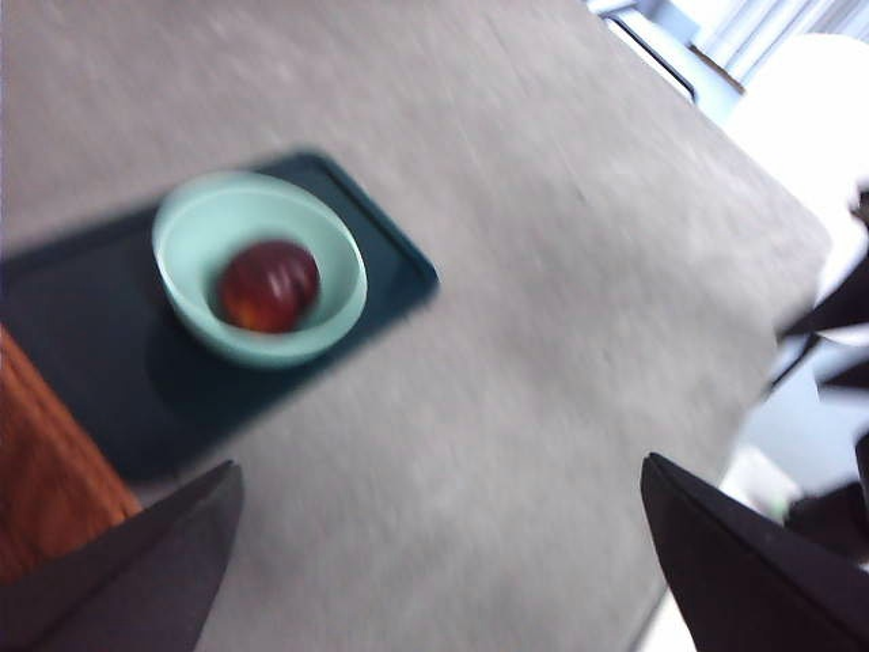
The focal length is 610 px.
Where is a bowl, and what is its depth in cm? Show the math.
Pixel: (190, 219)
Edges: (170, 302), (350, 232)
Span in the image = √((350 - 170)² + (302 - 232)²) = 193 px
Physical span ≈ 12.3 cm
Depth = focal length · physical span / span in the image = 610 · 12.3 / 193 = 38.9 cm
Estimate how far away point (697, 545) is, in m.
0.099
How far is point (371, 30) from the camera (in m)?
0.651
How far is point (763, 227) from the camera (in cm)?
76.8
